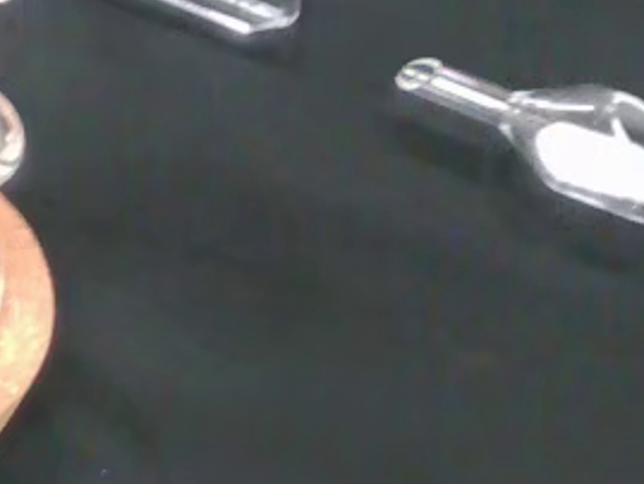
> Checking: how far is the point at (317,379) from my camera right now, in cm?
39.7
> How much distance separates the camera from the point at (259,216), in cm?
41.6
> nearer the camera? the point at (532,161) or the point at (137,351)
point at (137,351)
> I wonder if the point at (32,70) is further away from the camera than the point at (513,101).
No
